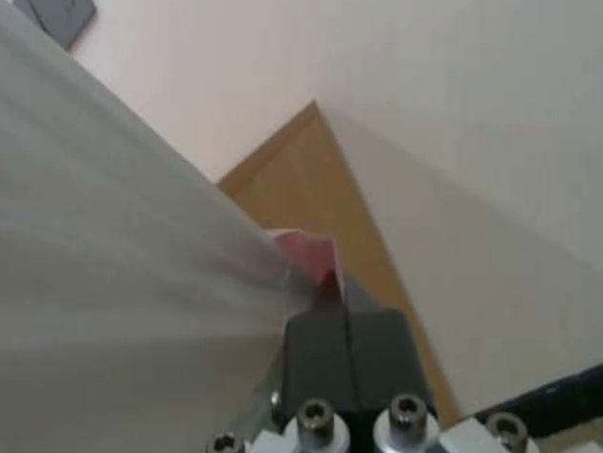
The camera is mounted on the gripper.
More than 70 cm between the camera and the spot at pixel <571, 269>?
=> No
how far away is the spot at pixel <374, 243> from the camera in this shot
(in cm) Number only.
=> 60.2
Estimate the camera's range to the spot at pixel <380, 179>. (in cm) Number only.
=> 59.1
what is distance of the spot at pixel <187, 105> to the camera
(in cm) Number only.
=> 65.1
